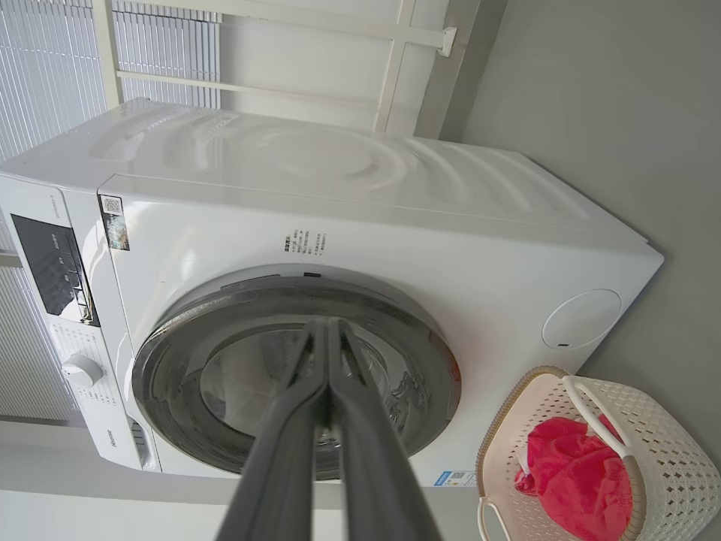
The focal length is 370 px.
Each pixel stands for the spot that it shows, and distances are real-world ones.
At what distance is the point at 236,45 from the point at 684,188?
1.023 metres

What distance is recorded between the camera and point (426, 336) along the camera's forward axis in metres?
0.441

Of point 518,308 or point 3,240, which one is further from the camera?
point 3,240

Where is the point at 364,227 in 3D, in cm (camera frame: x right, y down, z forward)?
(0.3, -4.8, 40.5)

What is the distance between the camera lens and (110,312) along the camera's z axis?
408mm

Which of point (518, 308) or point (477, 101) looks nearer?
point (518, 308)

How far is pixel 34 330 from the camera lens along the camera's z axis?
1.314 metres

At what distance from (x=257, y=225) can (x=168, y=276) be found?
12.1 cm

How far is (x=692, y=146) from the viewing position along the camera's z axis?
0.440m

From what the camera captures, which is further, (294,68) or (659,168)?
(294,68)

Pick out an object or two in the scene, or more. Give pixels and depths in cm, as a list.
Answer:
- washing machine (361, 225): 40.4 cm
- basket (677, 451): 36.6 cm

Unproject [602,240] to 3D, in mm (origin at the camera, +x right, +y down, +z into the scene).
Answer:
(282, -36, 463)

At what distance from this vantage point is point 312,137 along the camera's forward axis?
2.008 ft

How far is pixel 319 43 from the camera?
3.328 feet

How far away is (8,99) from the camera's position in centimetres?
90.8

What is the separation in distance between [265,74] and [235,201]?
0.821 meters

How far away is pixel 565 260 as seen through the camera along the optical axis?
1.475ft

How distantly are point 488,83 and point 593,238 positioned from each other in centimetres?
67.9
